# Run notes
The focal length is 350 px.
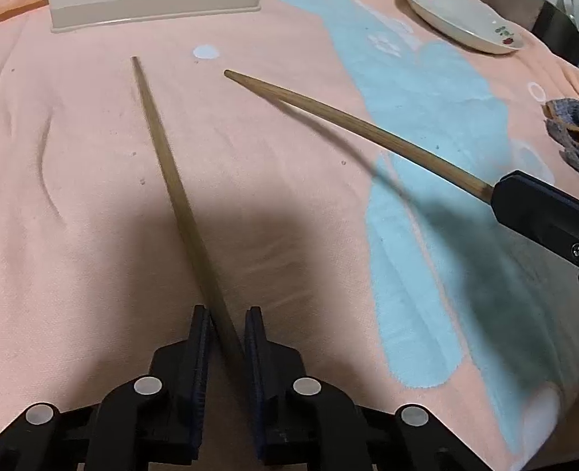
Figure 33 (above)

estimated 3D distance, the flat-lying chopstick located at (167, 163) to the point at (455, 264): 15.1 cm
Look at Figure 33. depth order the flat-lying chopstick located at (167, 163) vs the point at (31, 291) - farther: the flat-lying chopstick located at (167, 163)
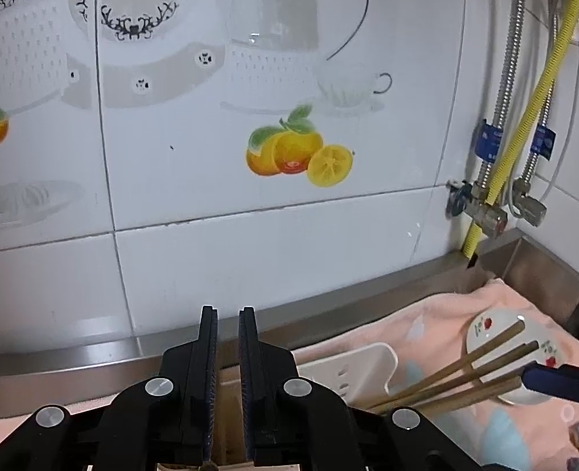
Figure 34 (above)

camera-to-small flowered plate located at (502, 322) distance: 48.4 cm
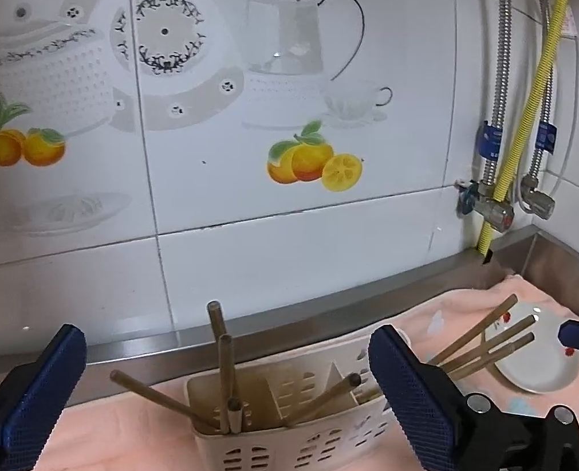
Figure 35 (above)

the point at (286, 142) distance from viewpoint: 29.2 cm
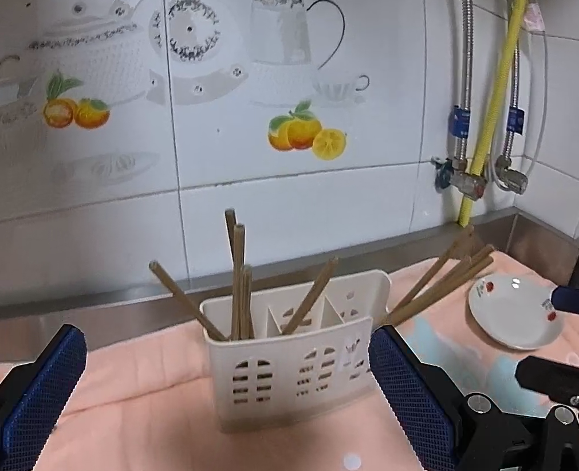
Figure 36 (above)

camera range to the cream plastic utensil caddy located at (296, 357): 30.0 cm
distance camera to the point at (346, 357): 32.7 cm
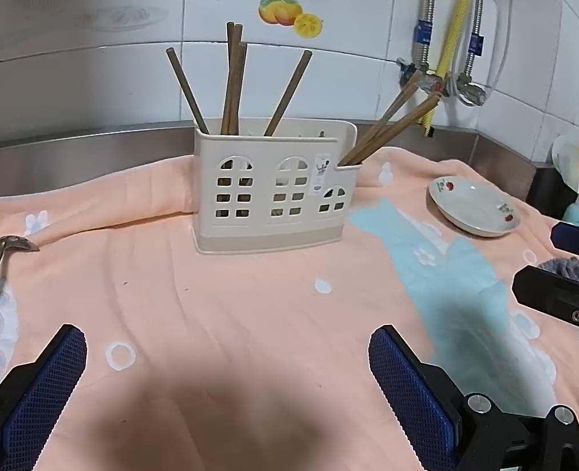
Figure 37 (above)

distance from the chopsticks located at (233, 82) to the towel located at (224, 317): 21.3 cm
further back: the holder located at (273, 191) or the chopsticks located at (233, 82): the holder
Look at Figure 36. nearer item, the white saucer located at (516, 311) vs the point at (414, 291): the point at (414, 291)
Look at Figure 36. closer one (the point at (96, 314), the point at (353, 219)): the point at (96, 314)
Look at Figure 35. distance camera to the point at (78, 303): 27.5 cm
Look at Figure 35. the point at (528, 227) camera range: 55.7 cm
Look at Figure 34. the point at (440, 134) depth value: 33.9 cm
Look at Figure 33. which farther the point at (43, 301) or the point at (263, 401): the point at (43, 301)
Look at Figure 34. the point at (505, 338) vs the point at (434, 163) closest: the point at (505, 338)
